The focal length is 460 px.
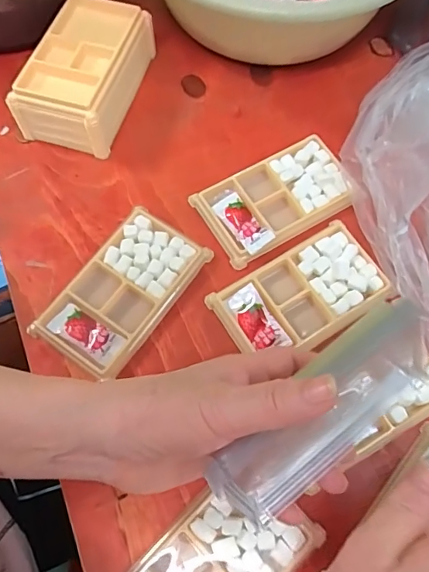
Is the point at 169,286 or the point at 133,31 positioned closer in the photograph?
the point at 169,286

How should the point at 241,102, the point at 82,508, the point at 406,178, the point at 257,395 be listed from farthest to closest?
1. the point at 241,102
2. the point at 406,178
3. the point at 82,508
4. the point at 257,395

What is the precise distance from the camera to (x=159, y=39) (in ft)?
1.56

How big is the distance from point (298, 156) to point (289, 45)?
11.3 cm

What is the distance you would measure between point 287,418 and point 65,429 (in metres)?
0.12

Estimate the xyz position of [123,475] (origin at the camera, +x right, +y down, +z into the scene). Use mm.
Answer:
(-49, 102, 244)

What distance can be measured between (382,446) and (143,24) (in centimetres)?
41.8

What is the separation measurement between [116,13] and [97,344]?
30.3 centimetres

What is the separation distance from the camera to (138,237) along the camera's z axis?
1.235 ft

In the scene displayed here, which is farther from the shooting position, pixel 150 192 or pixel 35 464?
pixel 150 192

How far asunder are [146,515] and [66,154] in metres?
0.31

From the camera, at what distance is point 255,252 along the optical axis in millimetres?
379

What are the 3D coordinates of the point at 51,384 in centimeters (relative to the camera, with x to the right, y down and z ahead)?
(-9.0, 5.4, 25.2)

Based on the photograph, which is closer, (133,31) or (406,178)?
(406,178)

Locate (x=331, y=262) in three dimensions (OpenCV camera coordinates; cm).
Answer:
(9.7, -2.0, 37.7)

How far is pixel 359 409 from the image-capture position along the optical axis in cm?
28.8

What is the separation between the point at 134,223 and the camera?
0.38m

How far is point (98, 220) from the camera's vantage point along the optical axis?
396mm

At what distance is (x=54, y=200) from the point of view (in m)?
0.40

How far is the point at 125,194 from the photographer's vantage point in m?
0.41

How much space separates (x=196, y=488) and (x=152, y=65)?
1.296ft

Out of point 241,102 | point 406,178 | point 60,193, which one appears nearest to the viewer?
point 406,178

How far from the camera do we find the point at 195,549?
299 mm
